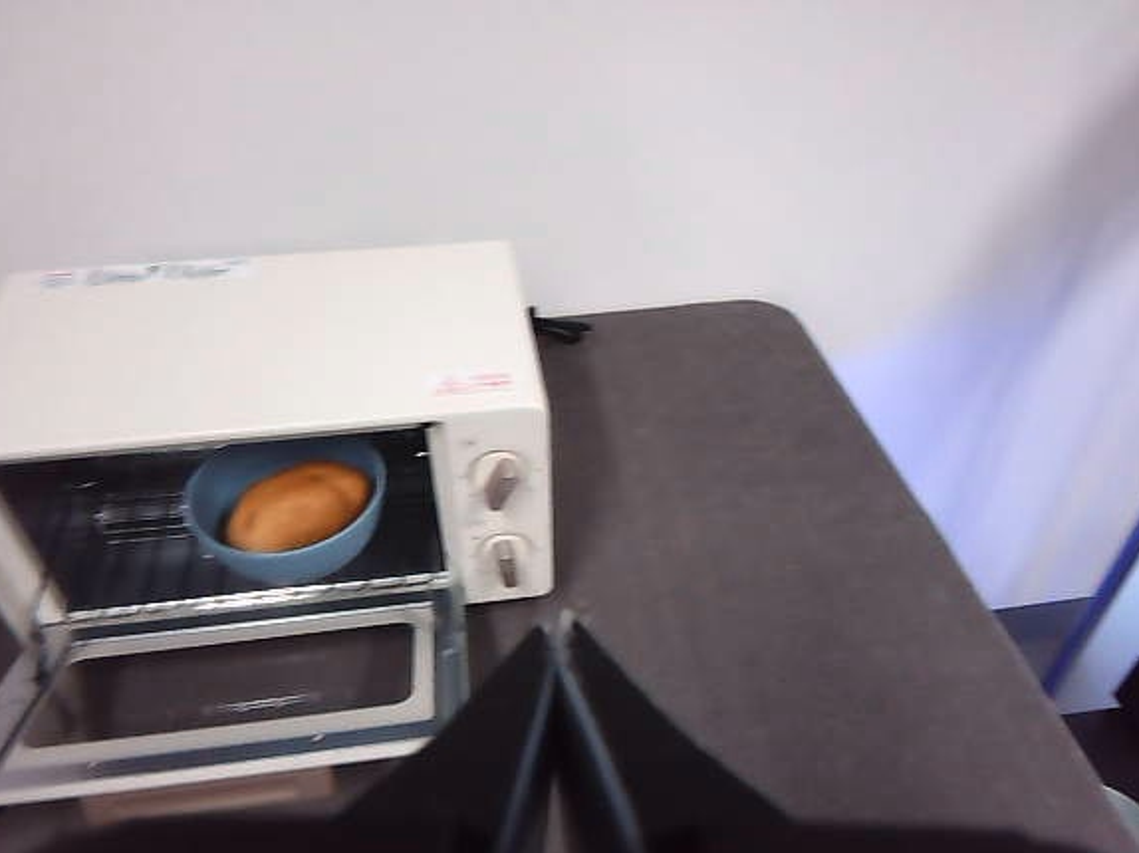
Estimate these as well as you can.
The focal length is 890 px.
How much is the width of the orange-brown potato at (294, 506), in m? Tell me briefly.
The width of the orange-brown potato at (294, 506) is 0.051 m.
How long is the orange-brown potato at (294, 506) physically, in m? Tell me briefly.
End to end, the orange-brown potato at (294, 506) spans about 0.100 m.
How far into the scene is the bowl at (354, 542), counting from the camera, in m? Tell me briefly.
The distance from the camera to the bowl at (354, 542) is 0.587 m.
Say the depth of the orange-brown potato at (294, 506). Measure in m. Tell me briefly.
Looking through the camera, the orange-brown potato at (294, 506) is about 0.571 m away.
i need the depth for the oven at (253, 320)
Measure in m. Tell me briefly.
The camera is separated from the oven at (253, 320) by 0.591 m.
